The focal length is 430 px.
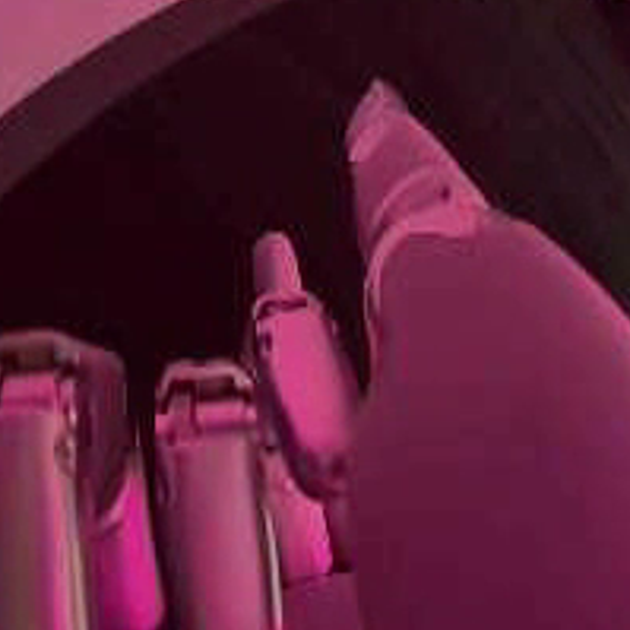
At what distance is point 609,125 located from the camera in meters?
1.428

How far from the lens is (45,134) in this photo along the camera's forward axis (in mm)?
248

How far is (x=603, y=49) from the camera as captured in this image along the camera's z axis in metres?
1.635

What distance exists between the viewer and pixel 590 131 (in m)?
1.342

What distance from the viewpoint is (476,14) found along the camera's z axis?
1.193m

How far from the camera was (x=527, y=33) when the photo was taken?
1.320 m

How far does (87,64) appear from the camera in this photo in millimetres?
236

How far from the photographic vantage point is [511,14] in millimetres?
1301
